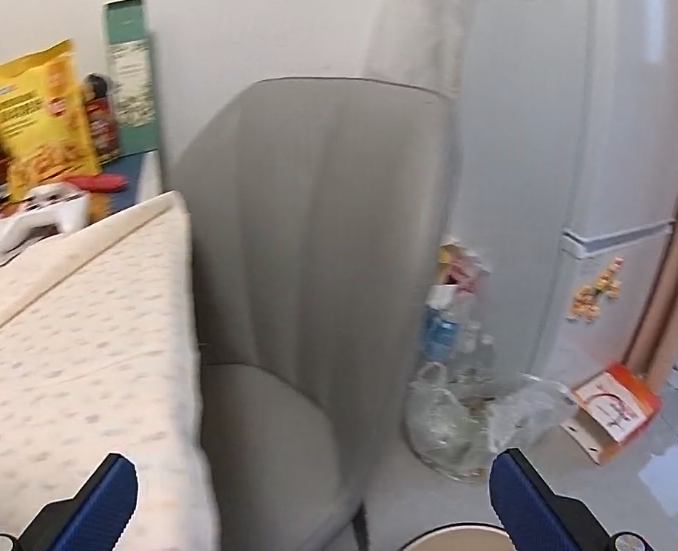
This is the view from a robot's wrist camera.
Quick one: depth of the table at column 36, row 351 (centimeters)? 33.1
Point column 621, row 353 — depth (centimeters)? 115.7
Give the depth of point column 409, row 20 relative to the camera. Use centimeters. 98.7
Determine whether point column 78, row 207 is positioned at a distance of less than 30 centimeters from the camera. no
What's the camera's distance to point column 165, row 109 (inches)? 36.8
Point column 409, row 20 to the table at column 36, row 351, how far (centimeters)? 106.7
